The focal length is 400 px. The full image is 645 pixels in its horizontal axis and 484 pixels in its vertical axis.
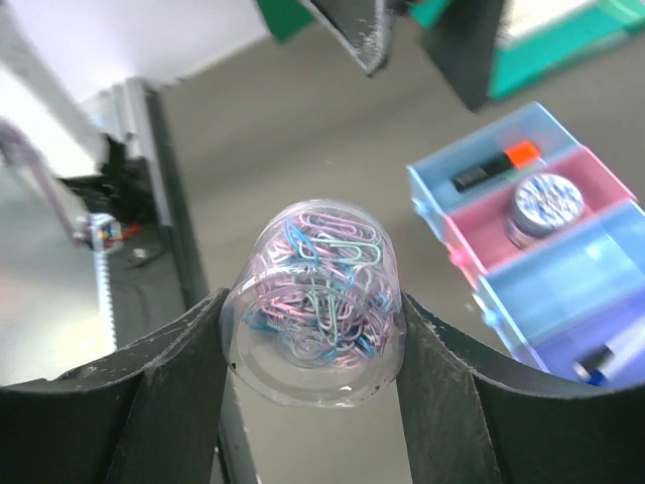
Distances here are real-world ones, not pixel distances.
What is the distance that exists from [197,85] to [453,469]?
764 millimetres

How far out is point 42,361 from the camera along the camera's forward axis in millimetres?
576

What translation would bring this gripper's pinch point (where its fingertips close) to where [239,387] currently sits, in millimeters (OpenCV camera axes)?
(-100, 158, 342)

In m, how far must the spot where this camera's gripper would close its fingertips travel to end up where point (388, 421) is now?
0.342

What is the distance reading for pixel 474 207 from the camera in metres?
0.427

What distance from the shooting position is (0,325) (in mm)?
621

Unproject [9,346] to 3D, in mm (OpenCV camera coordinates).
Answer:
(-482, 156, 602)

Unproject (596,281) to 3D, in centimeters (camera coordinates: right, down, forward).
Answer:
(29.9, 4.0, 42.6)

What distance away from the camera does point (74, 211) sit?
26.52 inches

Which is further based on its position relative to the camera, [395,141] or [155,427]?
[395,141]

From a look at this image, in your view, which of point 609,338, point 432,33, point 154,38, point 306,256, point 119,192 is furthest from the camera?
point 154,38

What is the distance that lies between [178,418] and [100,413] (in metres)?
0.035

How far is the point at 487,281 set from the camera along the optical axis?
41.0 centimetres

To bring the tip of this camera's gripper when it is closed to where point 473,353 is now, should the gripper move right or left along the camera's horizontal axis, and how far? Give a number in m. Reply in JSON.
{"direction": "right", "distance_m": 0.037}

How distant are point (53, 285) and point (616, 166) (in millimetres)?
815

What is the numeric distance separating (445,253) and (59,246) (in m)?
0.613

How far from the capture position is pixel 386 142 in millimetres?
565

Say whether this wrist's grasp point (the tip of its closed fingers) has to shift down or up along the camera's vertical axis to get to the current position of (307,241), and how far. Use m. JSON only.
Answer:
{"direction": "up", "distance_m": 0.021}

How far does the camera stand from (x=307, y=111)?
624 mm

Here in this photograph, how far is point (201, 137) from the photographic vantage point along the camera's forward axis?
0.664 meters

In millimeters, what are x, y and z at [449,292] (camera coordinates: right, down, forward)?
(151, 56, 467)

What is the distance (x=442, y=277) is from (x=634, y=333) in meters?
0.194

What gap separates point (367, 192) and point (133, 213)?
13.97 inches

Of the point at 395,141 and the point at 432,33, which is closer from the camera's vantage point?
the point at 432,33

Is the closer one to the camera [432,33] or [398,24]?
[432,33]

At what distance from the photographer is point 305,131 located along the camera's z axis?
2.000 feet

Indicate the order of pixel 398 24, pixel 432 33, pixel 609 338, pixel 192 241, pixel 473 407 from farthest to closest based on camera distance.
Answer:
pixel 398 24 > pixel 192 241 > pixel 609 338 > pixel 432 33 > pixel 473 407
